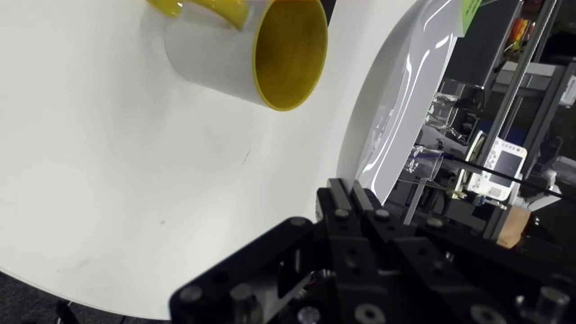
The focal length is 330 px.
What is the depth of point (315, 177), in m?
0.520
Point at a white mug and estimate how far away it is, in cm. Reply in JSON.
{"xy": [250, 54], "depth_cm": 19.7}
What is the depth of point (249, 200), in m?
0.402
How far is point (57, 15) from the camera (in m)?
0.192
